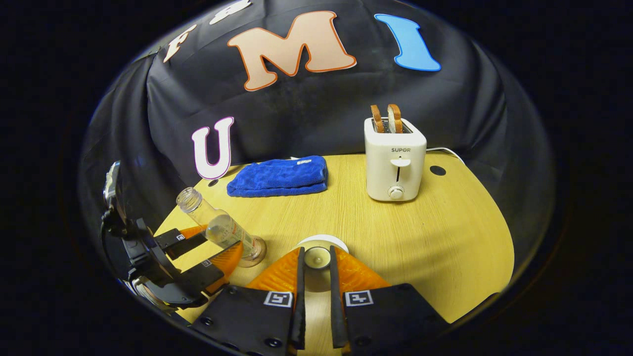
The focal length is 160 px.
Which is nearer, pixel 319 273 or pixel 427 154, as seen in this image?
pixel 319 273

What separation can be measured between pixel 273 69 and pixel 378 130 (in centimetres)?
41.3

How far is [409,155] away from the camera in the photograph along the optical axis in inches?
10.16

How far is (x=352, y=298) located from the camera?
62mm

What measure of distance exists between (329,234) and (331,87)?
0.486 metres

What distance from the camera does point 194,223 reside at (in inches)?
16.71

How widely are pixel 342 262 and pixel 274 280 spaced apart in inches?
2.26

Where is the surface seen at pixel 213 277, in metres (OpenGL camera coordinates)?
(-0.116, -0.121, -0.116)

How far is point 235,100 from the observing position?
477 mm

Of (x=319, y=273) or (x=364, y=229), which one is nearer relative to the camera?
(x=319, y=273)

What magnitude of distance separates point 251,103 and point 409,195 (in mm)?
608

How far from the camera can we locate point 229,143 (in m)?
0.594

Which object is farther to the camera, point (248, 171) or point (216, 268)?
point (248, 171)

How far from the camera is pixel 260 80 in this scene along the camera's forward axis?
415mm

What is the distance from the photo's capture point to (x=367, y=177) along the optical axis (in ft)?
1.157

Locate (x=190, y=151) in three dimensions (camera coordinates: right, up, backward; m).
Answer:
(-0.651, 0.178, -0.604)

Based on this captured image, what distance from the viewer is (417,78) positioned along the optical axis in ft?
1.062
